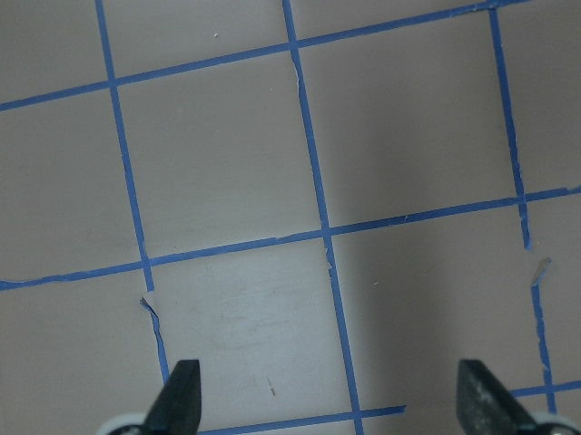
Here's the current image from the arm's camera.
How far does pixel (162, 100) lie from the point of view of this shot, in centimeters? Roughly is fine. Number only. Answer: 54
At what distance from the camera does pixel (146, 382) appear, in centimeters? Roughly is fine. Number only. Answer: 56
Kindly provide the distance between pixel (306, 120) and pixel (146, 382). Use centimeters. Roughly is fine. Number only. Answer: 40
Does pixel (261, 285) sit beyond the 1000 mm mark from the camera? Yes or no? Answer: No
